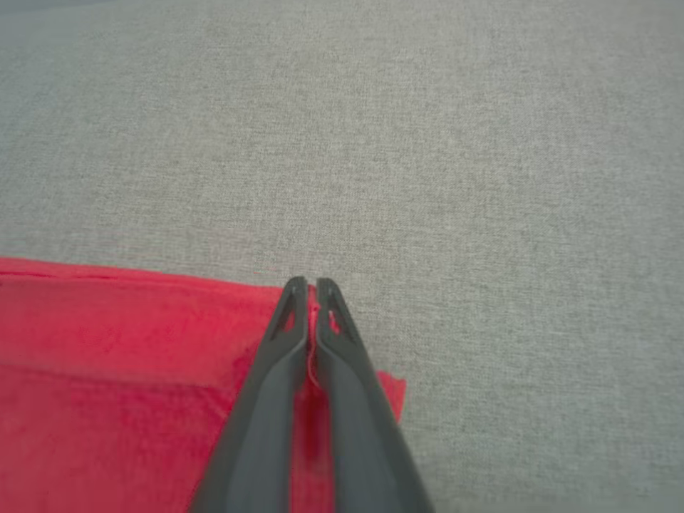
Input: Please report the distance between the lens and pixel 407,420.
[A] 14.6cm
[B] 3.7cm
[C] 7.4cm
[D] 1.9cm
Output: [A] 14.6cm
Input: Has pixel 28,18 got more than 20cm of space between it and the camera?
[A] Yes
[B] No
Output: [A] Yes
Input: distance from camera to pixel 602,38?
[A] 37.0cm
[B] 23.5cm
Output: [B] 23.5cm
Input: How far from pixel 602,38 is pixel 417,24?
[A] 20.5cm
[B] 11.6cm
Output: [B] 11.6cm
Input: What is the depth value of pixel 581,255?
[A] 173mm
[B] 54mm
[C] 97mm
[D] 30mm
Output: [A] 173mm
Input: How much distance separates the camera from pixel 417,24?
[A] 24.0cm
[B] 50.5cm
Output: [A] 24.0cm
